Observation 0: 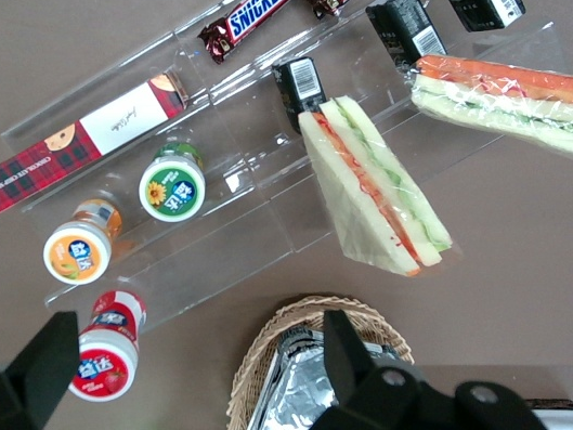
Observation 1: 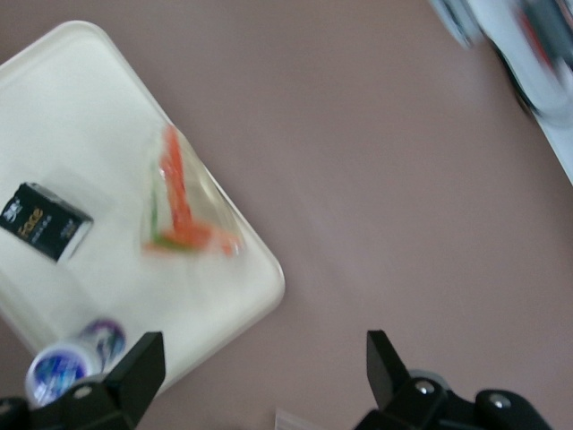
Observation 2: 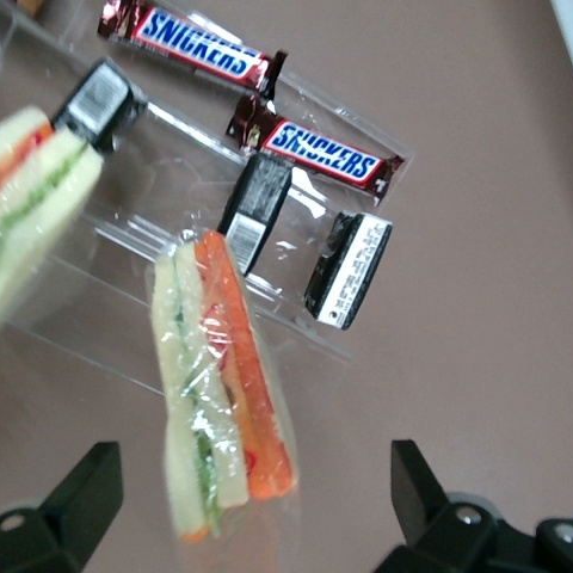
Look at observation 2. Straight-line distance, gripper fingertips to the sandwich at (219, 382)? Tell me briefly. Close to 6 cm.
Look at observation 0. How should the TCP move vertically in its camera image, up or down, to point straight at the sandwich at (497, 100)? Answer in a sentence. Nudge it up.
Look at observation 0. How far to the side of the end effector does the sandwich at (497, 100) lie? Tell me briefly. 21 cm to the right, roughly.
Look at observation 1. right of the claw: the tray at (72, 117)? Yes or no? no
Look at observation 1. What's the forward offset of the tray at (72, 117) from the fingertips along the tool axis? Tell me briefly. Looks like 25 cm.
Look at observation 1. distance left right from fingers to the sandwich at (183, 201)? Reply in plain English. 11 cm to the left to line up with the sandwich at (183, 201).
